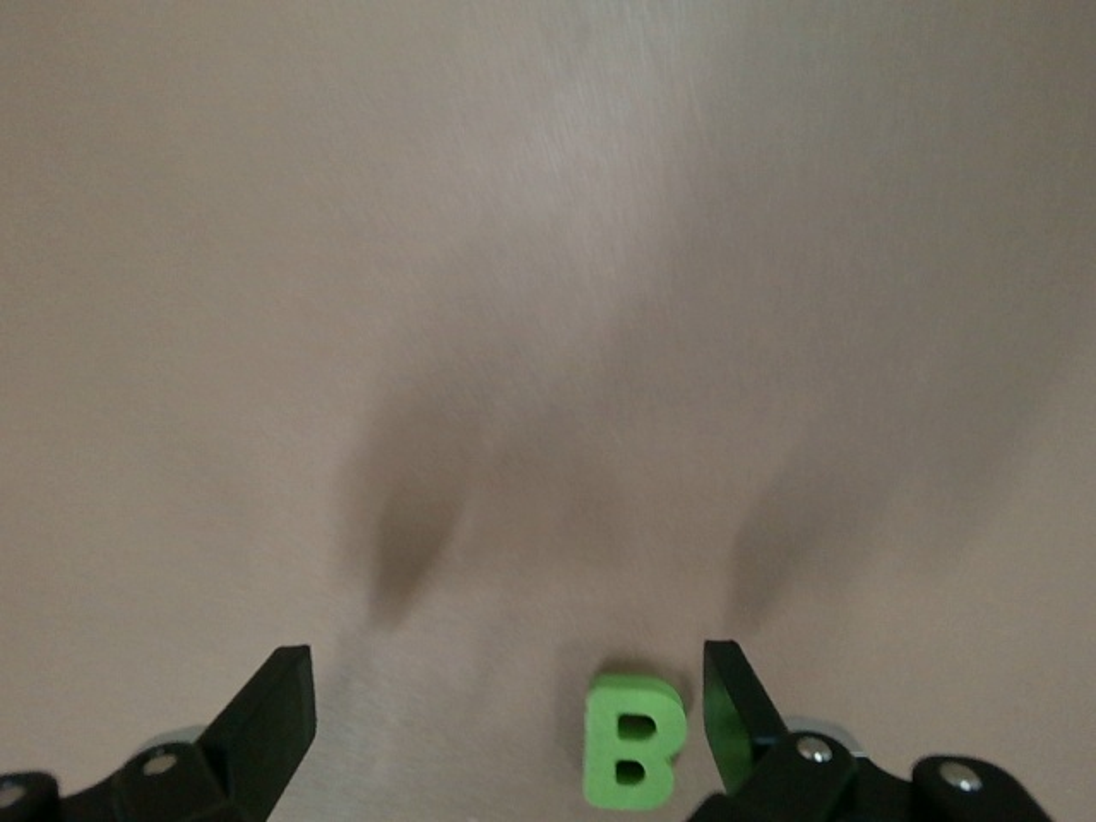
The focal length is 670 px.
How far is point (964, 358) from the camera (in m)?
0.160
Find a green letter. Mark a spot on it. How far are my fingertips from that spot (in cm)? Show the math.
Where the fingertips would meet: at (508, 654), depth: about 16.4 cm
Green letter: at (637, 726), depth: about 16.6 cm
Forward = object depth - fingertip depth = 16.6 - 16.4 = 0.2 cm
Right of the fingertips: about 3.2 cm
Down from the fingertips: about 1.9 cm
Total distance = sqrt(forward^2 + right^2 + down^2) = sqrt(0.2^2 + 3.2^2 + 1.9^2) = 3.7 cm
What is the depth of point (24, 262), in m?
0.174
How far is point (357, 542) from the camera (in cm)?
17.2
